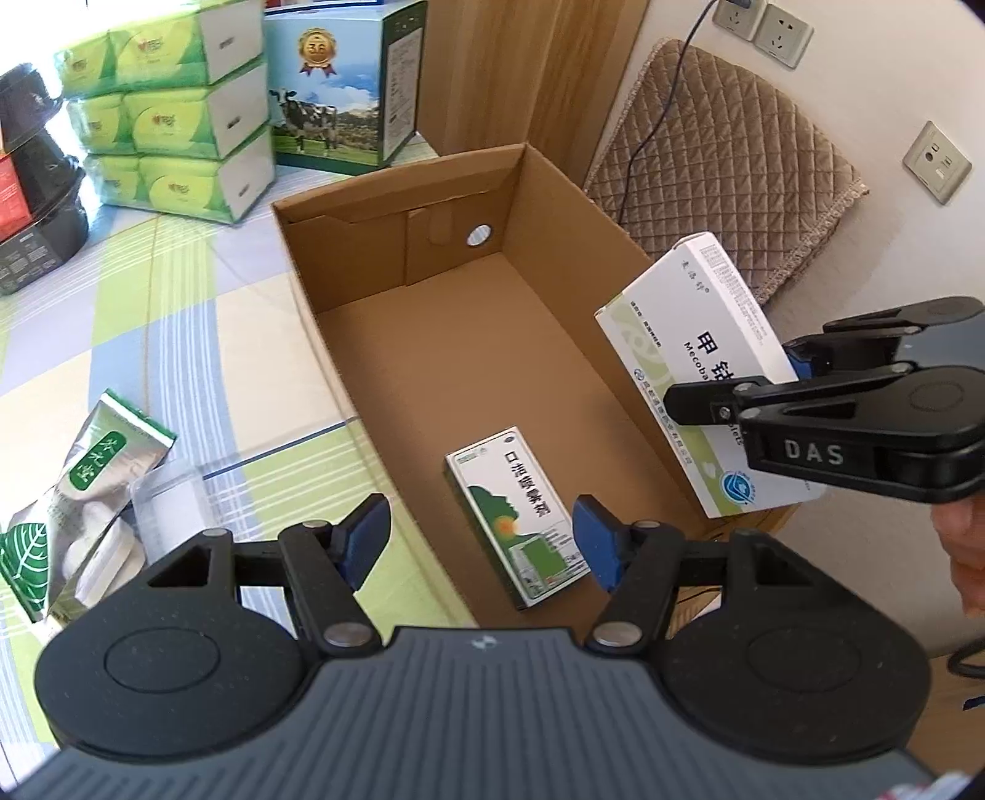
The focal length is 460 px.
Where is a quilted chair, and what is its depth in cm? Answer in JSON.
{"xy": [727, 160], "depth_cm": 56.9}
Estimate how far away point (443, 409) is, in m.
0.354
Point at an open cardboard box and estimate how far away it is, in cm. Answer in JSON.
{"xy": [345, 271], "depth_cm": 35.4}
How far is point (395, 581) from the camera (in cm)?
28.7
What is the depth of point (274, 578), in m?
0.088
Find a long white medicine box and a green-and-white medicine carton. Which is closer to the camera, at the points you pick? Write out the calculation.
Long white medicine box: at (696, 345), depth ~ 17.8 cm
Green-and-white medicine carton: at (521, 514), depth ~ 28.9 cm
Comparison: 17.8 < 28.9
Closer to the camera: long white medicine box
